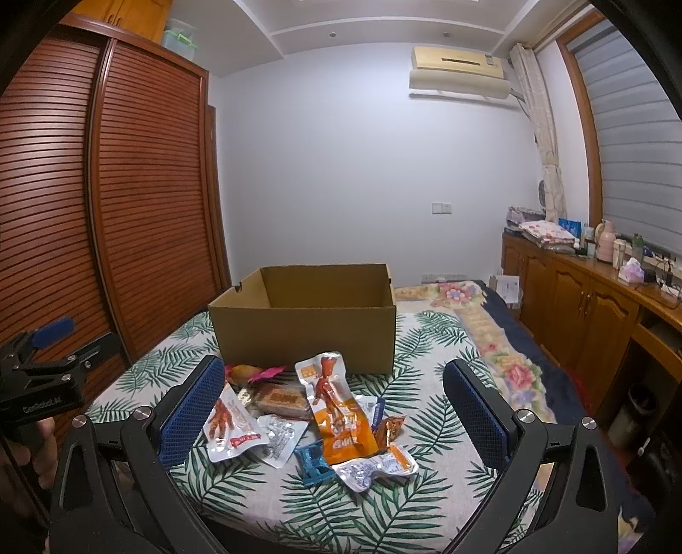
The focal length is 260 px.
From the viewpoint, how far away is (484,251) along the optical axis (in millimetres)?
2048

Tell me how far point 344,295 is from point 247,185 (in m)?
2.002

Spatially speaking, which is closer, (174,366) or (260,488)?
(260,488)

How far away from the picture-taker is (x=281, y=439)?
0.901ft

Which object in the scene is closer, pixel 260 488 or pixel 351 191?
pixel 260 488

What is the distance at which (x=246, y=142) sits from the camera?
6.778 feet

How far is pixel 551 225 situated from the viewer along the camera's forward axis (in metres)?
1.377

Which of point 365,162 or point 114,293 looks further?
point 365,162

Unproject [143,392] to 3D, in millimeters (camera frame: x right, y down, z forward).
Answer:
(-342, 197, 350)

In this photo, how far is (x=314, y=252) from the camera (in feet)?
7.558

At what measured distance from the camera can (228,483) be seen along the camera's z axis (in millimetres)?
214

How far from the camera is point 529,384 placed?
60.9 centimetres

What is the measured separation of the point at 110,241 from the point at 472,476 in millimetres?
1104

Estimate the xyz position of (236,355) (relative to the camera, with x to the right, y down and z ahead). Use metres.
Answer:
(-0.174, 0.129, 0.436)

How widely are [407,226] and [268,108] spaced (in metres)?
1.643

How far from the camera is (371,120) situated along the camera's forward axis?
6.097 ft

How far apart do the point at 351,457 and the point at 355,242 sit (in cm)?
204.8
